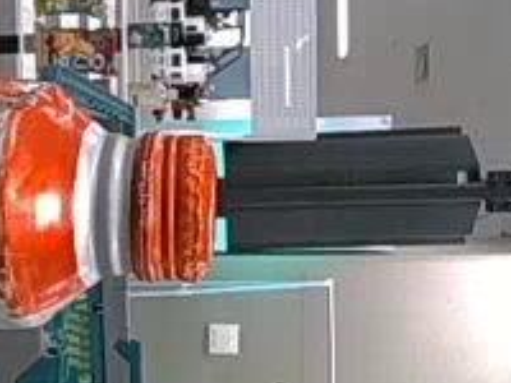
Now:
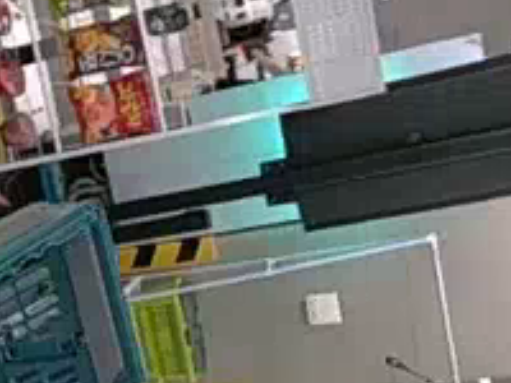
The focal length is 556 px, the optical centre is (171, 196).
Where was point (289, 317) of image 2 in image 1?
[194, 342]
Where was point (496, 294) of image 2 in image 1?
[375, 344]
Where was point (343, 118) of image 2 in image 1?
[278, 154]
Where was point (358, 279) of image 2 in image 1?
[258, 315]
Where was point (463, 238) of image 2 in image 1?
[353, 288]
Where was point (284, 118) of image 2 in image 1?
[228, 146]
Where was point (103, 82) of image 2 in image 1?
hidden
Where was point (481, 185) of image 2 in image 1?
[381, 231]
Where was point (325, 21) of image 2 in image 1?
[275, 70]
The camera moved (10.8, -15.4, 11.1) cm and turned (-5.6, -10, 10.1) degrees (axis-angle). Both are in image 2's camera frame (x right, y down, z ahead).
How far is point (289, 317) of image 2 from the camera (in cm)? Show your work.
Same point in image 1: (194, 342)
Lens distortion: small
Without the rotation = (194, 342) rotated by (5.6, 10, -10.1) degrees = (312, 274)
Parallax in y = 274 - 317 = -43 px
Pixels from centre = 274 - 196 = 78 px
Depth = (focal length * move down - pixels from centre * move ahead) / parallax = (556 * (-15.4) - 78 * 11.1) / (-43) = (-8562.4 - 865.8) / (-43) = -9428.2 / (-43) = 219.3 cm
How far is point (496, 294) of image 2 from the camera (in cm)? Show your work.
Same point in image 1: (375, 344)
Lens distortion: small
Without the rotation = (375, 344) rotated by (5.6, 10, -10.1) degrees = (509, 248)
Parallax in y = 248 - 294 = -46 px
Pixels from centre = 248 - 196 = 52 px
Depth = (focal length * move down - pixels from centre * move ahead) / parallax = (556 * (-15.4) - 52 * 11.1) / (-46) = (-8562.4 - 577.2) / (-46) = -9139.6 / (-46) = 198.7 cm
